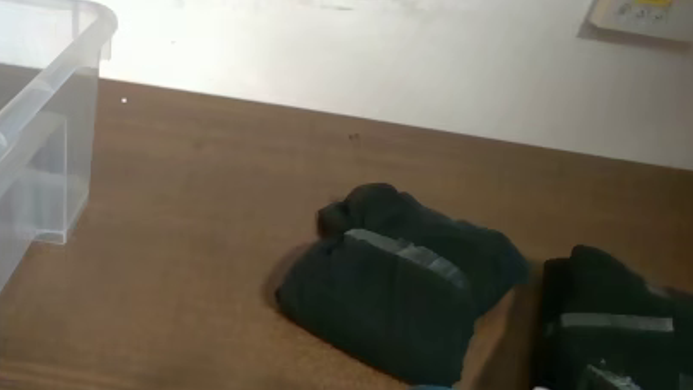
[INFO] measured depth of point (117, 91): 557 mm
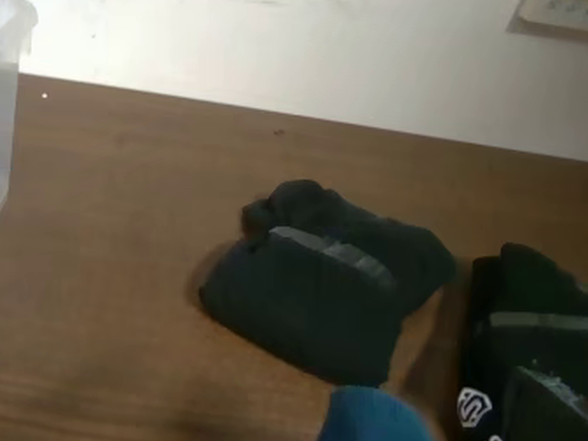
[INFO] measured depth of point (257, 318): 327 mm
